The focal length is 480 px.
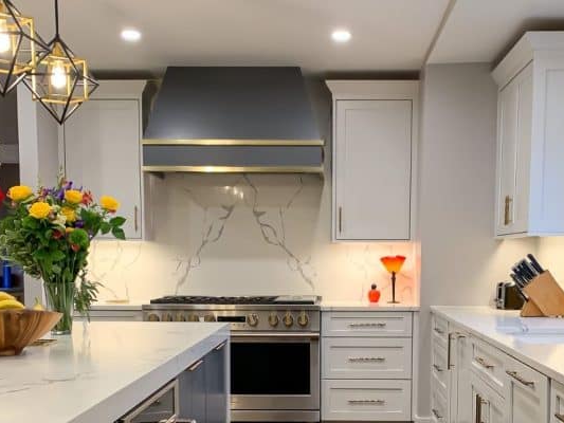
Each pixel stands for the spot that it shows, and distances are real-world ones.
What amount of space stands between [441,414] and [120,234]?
2202 millimetres

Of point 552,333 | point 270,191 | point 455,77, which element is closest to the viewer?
point 552,333

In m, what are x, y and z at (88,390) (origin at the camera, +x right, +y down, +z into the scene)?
(-0.43, 0.40, 1.08)

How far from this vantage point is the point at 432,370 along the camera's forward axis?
3068mm

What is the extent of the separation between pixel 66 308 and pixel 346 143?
2205mm

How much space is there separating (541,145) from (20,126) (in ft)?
10.7

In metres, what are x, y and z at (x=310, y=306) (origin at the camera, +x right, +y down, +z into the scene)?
(0.19, 0.64, 3.19)

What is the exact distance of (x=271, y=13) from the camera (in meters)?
2.51

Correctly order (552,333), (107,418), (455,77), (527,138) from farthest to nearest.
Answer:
(455,77)
(527,138)
(552,333)
(107,418)

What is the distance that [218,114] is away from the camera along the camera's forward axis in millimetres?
3262

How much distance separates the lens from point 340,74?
11.4 feet

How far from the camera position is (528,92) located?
2504 millimetres

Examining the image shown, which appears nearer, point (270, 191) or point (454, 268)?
point (454, 268)

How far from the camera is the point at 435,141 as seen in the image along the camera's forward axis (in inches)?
121

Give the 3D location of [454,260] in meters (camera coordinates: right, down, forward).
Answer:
(1.14, 0.33, 3.08)

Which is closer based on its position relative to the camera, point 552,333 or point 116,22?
point 552,333

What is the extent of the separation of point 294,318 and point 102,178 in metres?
1.70

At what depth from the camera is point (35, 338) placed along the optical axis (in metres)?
1.45

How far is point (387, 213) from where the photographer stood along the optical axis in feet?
11.0

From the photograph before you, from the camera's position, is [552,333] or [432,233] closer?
[552,333]

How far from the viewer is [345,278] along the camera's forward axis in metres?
3.68

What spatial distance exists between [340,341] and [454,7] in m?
2.15

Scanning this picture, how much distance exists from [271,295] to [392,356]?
102cm
